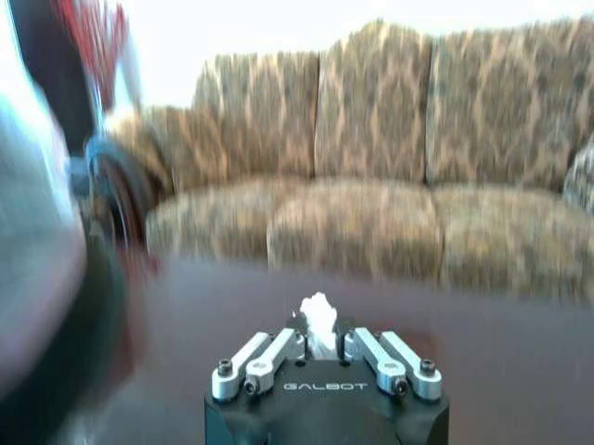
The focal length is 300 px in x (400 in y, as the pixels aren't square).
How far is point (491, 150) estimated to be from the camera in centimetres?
126.6

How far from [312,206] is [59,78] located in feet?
7.083

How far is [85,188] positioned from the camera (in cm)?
143.8

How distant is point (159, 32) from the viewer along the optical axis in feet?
6.735

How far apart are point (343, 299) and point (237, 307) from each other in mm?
189

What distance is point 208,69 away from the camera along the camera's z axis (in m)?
1.676

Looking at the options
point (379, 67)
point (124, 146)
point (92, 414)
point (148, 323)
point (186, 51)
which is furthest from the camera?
point (186, 51)

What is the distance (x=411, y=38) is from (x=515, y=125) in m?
0.527

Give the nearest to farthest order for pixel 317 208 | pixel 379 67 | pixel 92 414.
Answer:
pixel 92 414 → pixel 317 208 → pixel 379 67

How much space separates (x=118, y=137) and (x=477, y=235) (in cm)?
134.5

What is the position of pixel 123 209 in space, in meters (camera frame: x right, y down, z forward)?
(-0.736, -0.055, 1.264)

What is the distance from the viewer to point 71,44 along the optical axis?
2203 millimetres

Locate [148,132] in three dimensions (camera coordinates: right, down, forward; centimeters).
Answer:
(-66.6, -31.7, 133.6)

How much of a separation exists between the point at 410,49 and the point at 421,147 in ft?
1.124

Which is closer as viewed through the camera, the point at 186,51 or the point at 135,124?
the point at 135,124

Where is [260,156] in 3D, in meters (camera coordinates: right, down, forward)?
(-0.206, -0.284, 1.609)

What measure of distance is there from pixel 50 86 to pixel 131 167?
4.751 ft

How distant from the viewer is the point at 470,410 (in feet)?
1.087

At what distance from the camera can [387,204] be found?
3.619ft

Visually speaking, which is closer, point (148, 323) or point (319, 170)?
point (148, 323)

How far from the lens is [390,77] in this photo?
1.405 m

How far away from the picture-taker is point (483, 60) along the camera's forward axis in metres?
1.264

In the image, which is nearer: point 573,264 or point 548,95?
point 573,264
